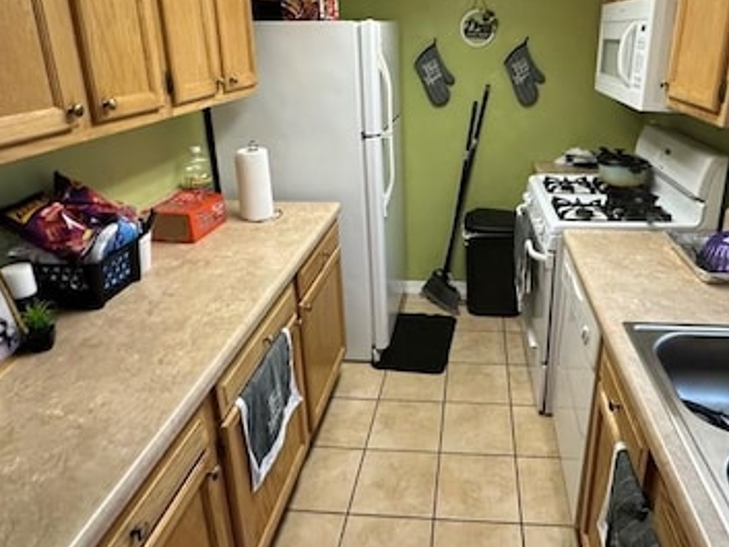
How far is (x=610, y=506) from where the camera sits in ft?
4.27

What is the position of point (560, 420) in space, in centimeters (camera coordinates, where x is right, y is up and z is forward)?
(82, -59, 214)

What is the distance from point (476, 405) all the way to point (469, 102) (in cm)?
175

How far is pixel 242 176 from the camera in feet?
7.31

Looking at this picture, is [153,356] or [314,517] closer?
[153,356]

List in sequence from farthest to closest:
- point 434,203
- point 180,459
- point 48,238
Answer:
point 434,203 → point 48,238 → point 180,459

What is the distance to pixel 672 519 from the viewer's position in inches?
40.0

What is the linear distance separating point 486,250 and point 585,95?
1.12m

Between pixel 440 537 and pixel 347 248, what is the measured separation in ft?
4.31

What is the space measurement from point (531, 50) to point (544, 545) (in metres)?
2.48

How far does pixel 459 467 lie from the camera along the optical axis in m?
2.26

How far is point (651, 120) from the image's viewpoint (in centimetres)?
270

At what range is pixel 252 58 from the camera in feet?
7.32

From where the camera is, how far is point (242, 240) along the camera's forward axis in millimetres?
2110

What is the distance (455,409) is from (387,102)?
1535 millimetres

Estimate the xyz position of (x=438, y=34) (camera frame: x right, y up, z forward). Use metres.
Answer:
(0.45, 1.43, 2.90)

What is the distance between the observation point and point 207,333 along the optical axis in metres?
1.51

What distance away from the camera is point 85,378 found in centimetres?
136

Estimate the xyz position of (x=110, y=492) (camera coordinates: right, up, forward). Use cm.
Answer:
(-42, -37, 106)

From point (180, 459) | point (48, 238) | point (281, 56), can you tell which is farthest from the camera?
point (281, 56)

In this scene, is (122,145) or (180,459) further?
(122,145)

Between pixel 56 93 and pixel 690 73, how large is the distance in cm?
180

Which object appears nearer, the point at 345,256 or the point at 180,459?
the point at 180,459
